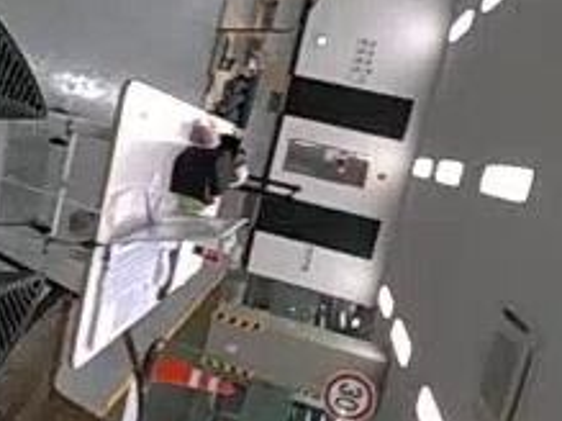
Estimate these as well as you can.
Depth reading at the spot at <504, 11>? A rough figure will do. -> 6.5 metres
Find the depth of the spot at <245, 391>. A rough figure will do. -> 9.4 metres
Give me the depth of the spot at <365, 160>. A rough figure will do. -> 9.2 metres
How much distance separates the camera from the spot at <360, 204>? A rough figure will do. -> 9.2 metres
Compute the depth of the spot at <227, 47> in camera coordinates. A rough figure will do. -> 4.7 metres
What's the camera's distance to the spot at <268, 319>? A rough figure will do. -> 7.8 metres
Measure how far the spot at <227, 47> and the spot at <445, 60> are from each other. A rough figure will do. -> 5.3 metres
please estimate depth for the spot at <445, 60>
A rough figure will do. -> 9.0 metres
